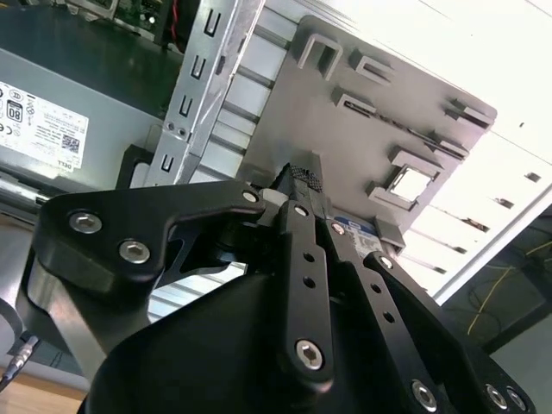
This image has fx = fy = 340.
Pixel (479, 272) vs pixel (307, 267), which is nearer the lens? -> Pixel (307, 267)
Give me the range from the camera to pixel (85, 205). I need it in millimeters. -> 79 millimeters
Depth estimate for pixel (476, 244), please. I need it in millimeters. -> 437 millimeters
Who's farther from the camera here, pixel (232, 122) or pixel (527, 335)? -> Pixel (527, 335)
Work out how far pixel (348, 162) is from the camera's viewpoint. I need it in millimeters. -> 375 millimeters
